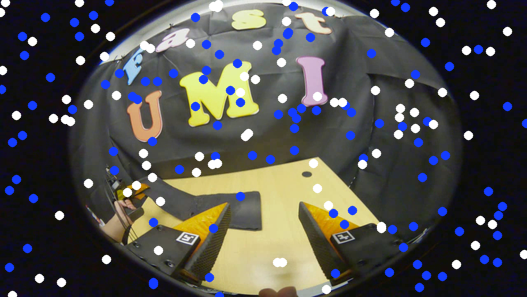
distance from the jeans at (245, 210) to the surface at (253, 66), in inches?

Somewhere around 28.4 in.

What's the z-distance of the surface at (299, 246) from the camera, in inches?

Approximately 12.0 in.

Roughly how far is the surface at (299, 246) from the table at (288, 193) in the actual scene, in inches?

roughly 11.2 in

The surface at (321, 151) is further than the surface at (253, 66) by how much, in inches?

Something like 11.5 in.

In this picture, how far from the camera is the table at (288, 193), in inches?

The table at (288, 193) sits about 22.1 in away.

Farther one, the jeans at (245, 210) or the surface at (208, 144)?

It would be the surface at (208, 144).

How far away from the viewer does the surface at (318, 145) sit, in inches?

I'd say 29.7 in.

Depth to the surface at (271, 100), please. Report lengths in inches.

About 22.5 in.

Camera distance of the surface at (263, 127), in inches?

24.3 in, roughly.

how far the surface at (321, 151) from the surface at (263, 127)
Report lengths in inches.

I'd say 16.5 in.

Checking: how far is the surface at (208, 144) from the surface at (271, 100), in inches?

Best guess: 15.4 in.

